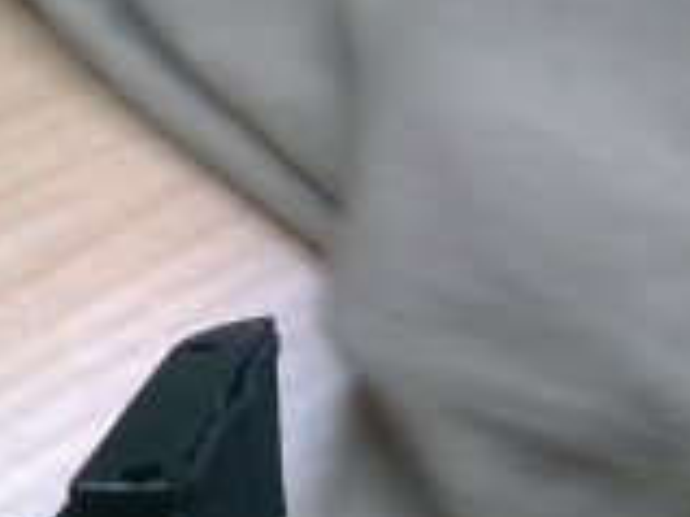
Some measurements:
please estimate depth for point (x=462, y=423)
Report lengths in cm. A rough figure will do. Close to 15 cm.
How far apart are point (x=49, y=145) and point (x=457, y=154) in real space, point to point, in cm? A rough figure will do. Just about 8 cm.
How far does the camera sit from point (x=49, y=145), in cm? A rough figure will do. Depth: 19 cm.
